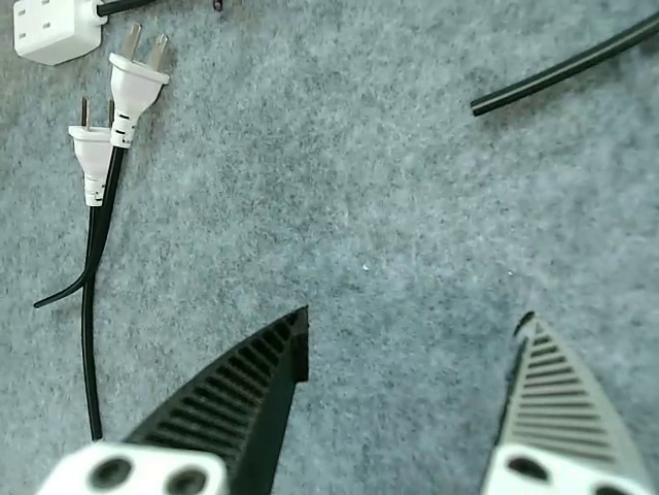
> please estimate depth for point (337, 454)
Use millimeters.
161 mm
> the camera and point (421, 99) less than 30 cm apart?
yep
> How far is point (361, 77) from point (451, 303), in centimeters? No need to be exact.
8 cm
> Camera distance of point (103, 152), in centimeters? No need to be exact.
22 cm
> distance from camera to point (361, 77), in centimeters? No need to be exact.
15 cm
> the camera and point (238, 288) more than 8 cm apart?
yep
